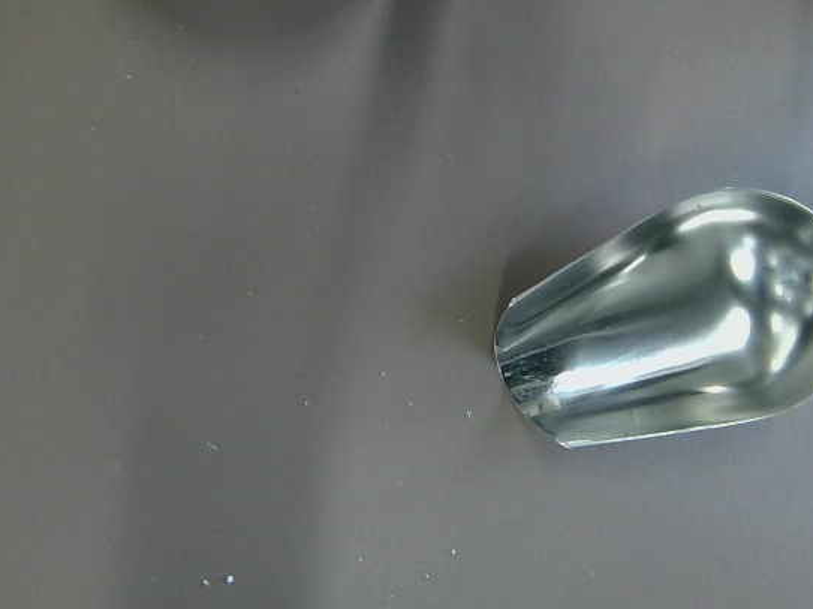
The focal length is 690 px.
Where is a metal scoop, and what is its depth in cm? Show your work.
Pixel: (678, 316)
Endpoints: (675, 205), (708, 427)
Apparent size = √((708 − 675)² + (427 − 205)²) = 224 px
Actual size ≈ 9.6 cm
Distance = focal length × actual size ÷ apparent size = 690 × 9.6 ÷ 224 = 29.6 cm
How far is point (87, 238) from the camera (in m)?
0.320
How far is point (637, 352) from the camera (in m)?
0.307
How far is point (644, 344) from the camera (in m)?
0.306
